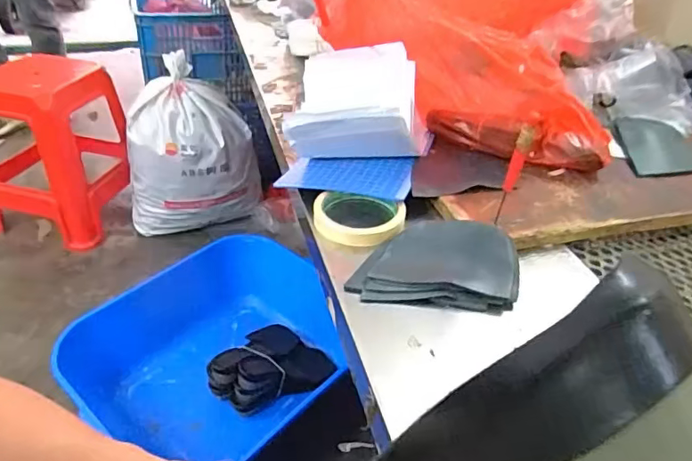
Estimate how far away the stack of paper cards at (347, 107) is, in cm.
57.6
